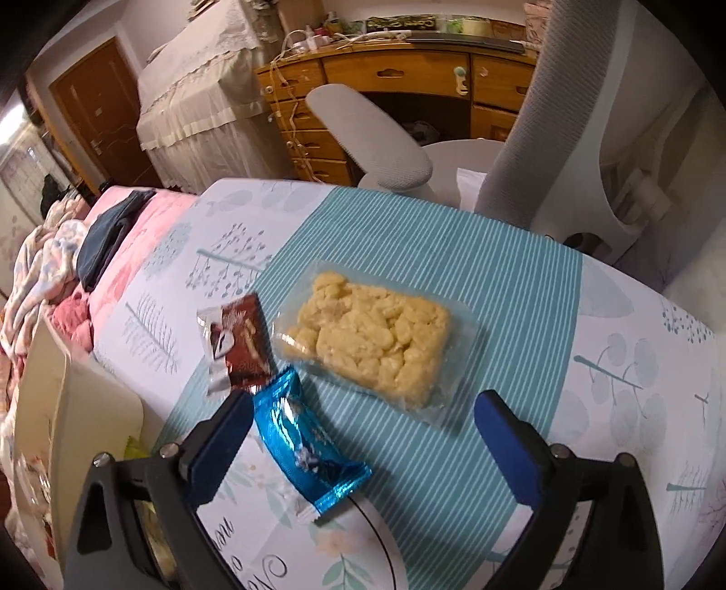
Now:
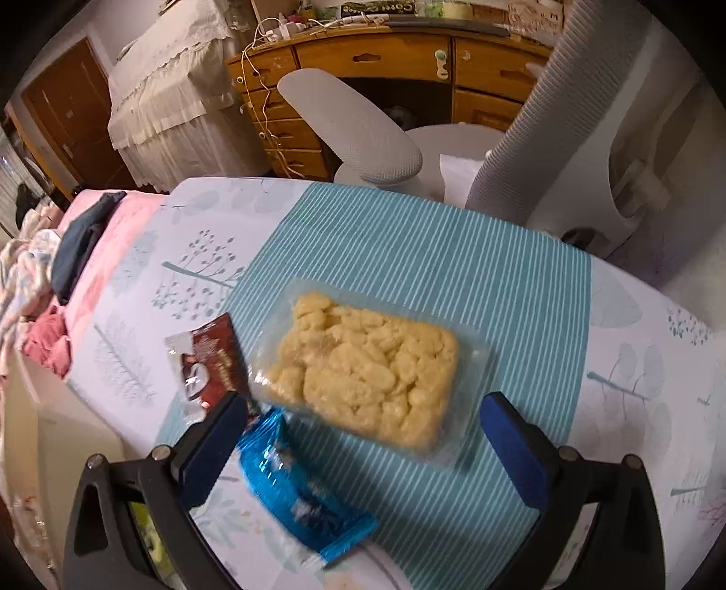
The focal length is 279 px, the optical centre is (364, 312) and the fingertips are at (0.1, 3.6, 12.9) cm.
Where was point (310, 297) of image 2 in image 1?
[327, 274]
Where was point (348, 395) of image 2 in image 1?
[352, 349]
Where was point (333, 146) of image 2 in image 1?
[356, 157]
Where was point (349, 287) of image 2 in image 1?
[364, 270]
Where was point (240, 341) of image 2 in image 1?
[265, 314]
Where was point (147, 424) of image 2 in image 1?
[170, 389]
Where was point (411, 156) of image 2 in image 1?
[423, 165]
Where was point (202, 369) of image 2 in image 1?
[229, 335]
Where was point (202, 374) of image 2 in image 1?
[228, 339]
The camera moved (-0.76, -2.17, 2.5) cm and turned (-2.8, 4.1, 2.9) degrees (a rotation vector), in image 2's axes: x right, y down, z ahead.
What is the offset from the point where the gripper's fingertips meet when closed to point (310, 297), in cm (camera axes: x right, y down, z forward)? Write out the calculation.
Same point in image 1: (327, 274)
Lens distortion: small
Without the rotation = (327, 274) rotated by (2.8, -4.1, -2.9) degrees = (304, 262)
Disparity in y = 262 − 297 = -35 px
Pixels from centre = 262 − 312 = -50 px
Depth = (focal length × move down − pixels from centre × move ahead) ÷ disparity = (279 × (-2.17) − (-50) × 2.5) ÷ (-35) = (-605.43 − (-125)) ÷ (-35) = -480.43 ÷ (-35) = 13.7 cm
Right of the camera = (x − centre x) × depth ÷ focal length = (310 − 364) × 13.7 ÷ 279 = -2.7 cm
Down from the camera = (y − centre y) × depth ÷ focal length = (297 − 312) × 13.7 ÷ 279 = -0.7 cm
From the fingertips = (right, down, depth) − fingertips = (-2.7, -0.7, 13.7) − (0.1, 3.6, 12.9) = (-2.8, -4.3, 0.8) cm
Between the fingers? no
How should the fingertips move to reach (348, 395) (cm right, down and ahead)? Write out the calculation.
Same point in image 1: (352, 349)
Lens distortion: small
Without the rotation = (352, 349) rotated by (2.8, -4.1, -2.9) degrees = (334, 336)
Disparity in y = 336 − 395 = -59 px
Pixels from centre = 336 − 312 = 24 px
Depth = (focal length × move down − pixels from centre × move ahead) ÷ disparity = (279 × (-2.17) − 24 × 2.5) ÷ (-59) = (-605.43 − 60) ÷ (-59) = -665.43 ÷ (-59) = 11.3 cm
Right of the camera = (x − centre x) × depth ÷ focal length = (348 − 364) × 11.3 ÷ 279 = -0.6 cm
Down from the camera = (y − centre y) × depth ÷ focal length = (395 − 312) × 11.3 ÷ 279 = 3.4 cm
From the fingertips = (right, down, depth) − fingertips = (-0.6, 3.4, 11.3) − (0.1, 3.6, 12.9) = (-0.7, -0.2, -1.6) cm
Between the fingers? yes
